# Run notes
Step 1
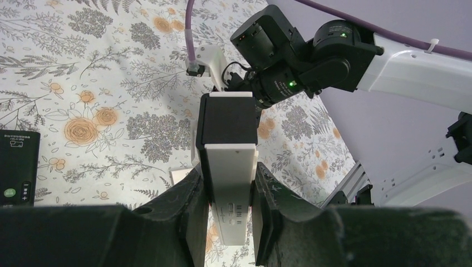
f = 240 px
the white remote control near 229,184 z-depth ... 10.7 centimeters
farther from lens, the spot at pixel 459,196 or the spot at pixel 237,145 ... the spot at pixel 459,196
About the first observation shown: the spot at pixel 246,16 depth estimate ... 73.2 centimeters
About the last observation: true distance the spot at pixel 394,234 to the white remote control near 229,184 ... 8.0 centimeters
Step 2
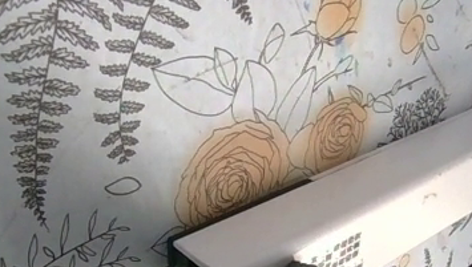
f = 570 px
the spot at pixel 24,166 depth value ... 11.7 centimeters
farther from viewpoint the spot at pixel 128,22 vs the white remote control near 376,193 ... the white remote control near 376,193
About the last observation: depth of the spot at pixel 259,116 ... 15.6 centimeters
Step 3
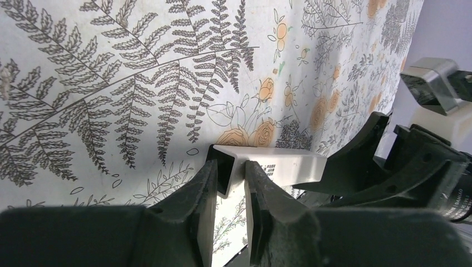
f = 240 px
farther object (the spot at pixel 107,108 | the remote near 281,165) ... the remote near 281,165
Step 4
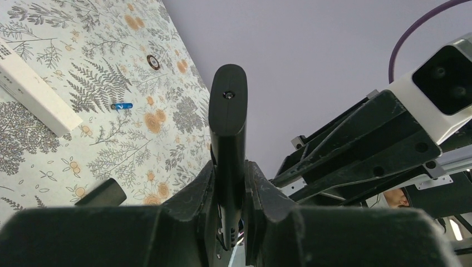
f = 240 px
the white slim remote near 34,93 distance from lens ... 27.9 centimeters
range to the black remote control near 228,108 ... 8.6 centimeters
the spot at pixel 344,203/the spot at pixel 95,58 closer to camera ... the spot at pixel 344,203
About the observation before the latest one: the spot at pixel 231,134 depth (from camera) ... 17.0 centimeters
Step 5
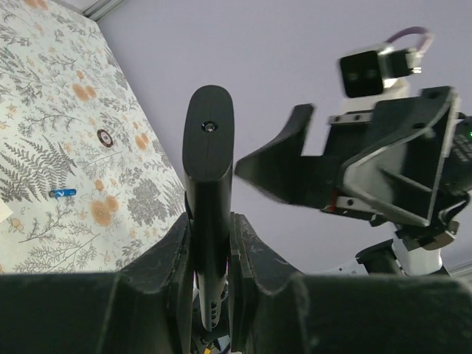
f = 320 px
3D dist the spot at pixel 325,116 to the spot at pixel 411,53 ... 53.3 centimeters
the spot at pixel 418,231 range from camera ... 34.3 centimeters
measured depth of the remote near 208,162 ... 8.3 centimeters
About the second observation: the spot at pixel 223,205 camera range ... 15.8 centimeters
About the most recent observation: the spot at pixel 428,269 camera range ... 49.0 centimeters
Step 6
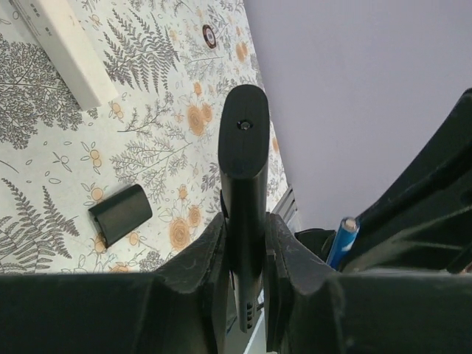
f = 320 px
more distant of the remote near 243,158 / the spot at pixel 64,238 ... the spot at pixel 64,238
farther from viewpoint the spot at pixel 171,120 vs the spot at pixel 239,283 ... the spot at pixel 171,120
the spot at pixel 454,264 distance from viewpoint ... 18.7 centimeters
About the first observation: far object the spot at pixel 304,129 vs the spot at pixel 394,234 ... the spot at pixel 304,129
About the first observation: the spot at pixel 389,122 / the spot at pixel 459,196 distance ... 27.3 centimeters
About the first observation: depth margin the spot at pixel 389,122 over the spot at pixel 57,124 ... 42.8 centimeters
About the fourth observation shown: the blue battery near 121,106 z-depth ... 42.6 centimeters
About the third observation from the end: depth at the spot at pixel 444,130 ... 17.7 centimeters
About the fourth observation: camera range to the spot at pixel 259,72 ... 80.1 centimeters
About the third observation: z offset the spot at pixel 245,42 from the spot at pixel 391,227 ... 12.0 centimeters
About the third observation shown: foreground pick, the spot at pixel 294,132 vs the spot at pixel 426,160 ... the spot at pixel 426,160
